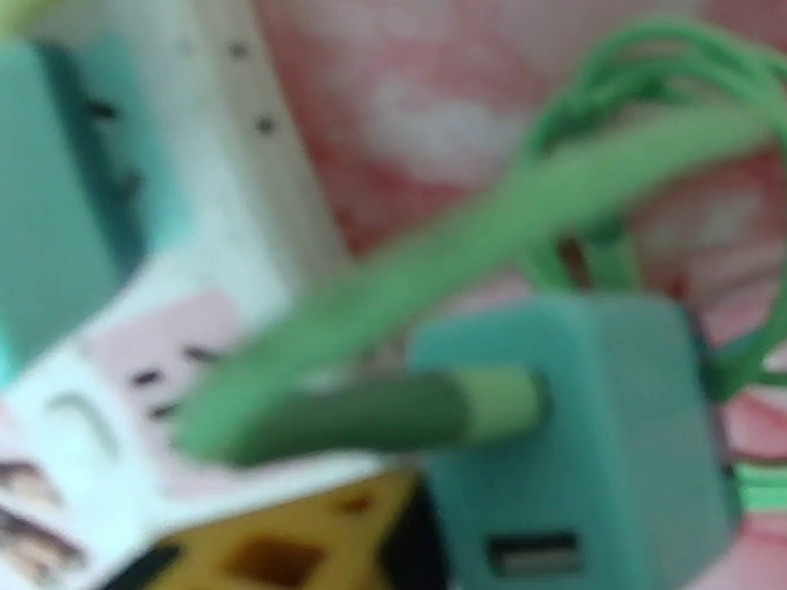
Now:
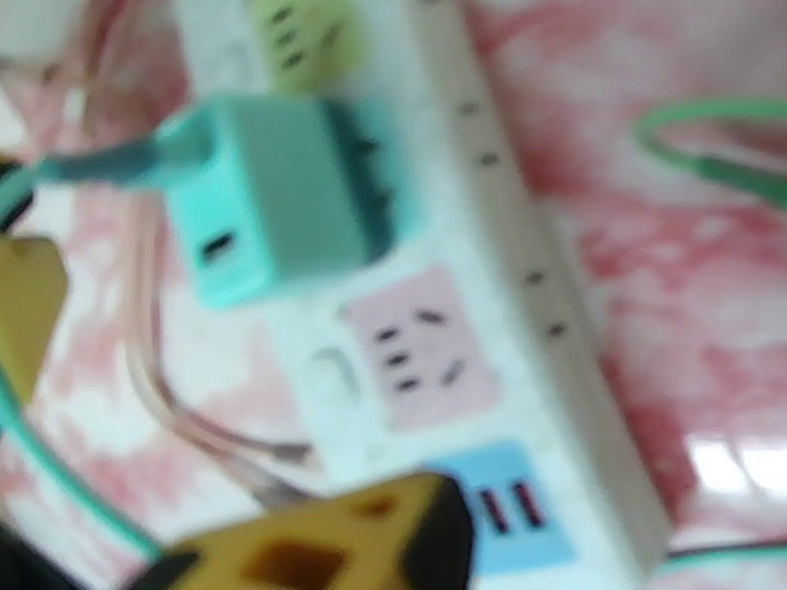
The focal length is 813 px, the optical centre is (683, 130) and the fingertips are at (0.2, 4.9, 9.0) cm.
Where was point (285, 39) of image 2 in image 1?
out of view
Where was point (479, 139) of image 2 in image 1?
[253, 96]
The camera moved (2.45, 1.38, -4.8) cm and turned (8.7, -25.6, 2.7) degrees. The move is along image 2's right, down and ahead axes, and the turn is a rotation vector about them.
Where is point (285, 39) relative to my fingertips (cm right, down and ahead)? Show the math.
In image 1: out of view, so can't triangulate
Estimated depth ≈ 18.3 cm
Right of the camera ≈ -9.9 cm
Down from the camera ≈ -2.3 cm
From the fingertips = (right, down, depth) - fingertips = (-9.9, -2.3, 18.3) - (0.2, 4.9, 9.0) = (-10.1, -7.2, 9.3) cm
Is that point where the fingertips would close? no
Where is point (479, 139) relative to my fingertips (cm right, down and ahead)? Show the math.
In image 1: (253, 96)
Lens distortion: too large to triangulate
Estimated depth ≈ 18.1 cm
Right of the camera = (x - centre x) * depth / focal length = (479 - 683) * 18.1 / 813 = -4.5 cm
Down from the camera = (y - centre y) * depth / focal length = (139 - 130) * 18.1 / 813 = 0.2 cm
From the fingertips = (right, down, depth) - fingertips = (-4.5, 0.2, 18.1) - (0.2, 4.9, 9.0) = (-4.7, -4.7, 9.1) cm
Is that point where the fingertips would close? no
